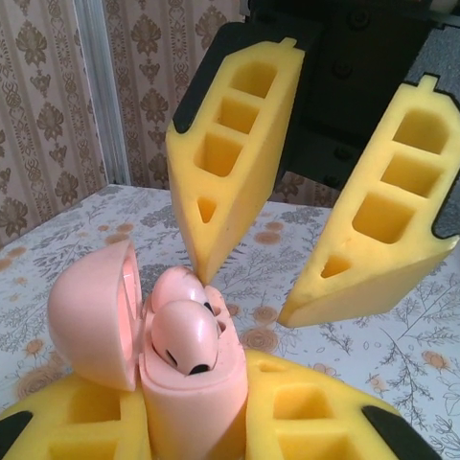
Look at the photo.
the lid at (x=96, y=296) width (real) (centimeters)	1.8
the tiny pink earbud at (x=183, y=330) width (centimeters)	1.3
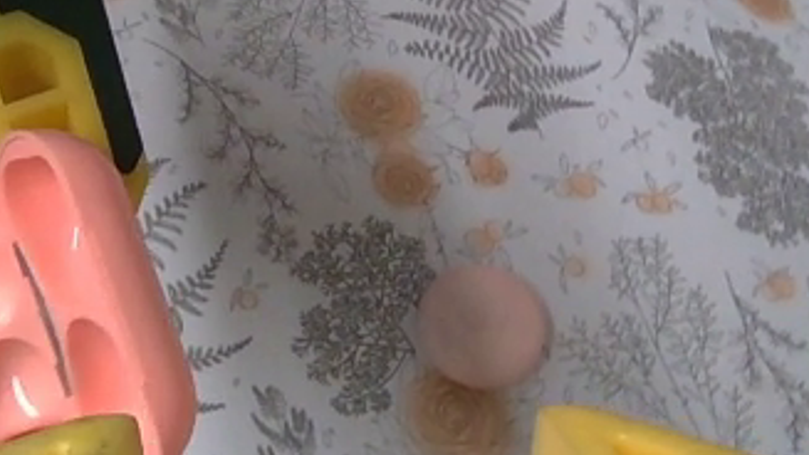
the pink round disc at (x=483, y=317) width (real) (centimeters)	5.0
